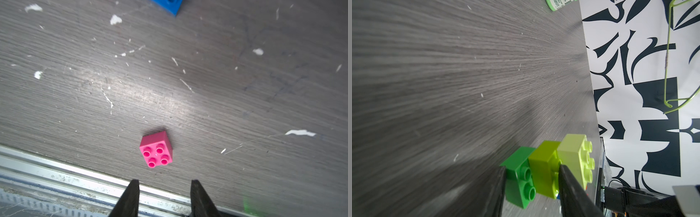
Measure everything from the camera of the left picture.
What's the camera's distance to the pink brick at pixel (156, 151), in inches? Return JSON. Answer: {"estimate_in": 6.3}
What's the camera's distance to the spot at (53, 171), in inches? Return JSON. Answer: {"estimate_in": 8.3}
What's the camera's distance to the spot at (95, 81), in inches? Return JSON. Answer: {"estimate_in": 6.0}
